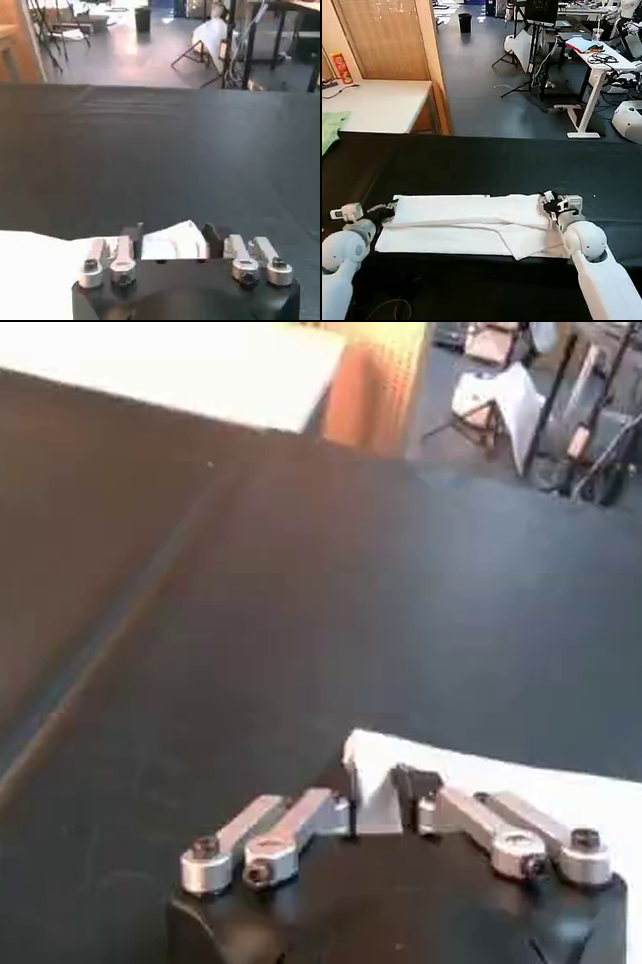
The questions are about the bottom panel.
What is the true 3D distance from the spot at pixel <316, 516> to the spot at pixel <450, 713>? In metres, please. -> 0.20 metres
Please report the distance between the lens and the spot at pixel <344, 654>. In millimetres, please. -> 296 millimetres
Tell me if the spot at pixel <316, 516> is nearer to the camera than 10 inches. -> No
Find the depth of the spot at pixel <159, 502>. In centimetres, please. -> 39 centimetres
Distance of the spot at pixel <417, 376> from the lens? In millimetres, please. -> 890 millimetres
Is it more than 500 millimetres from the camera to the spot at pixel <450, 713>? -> No
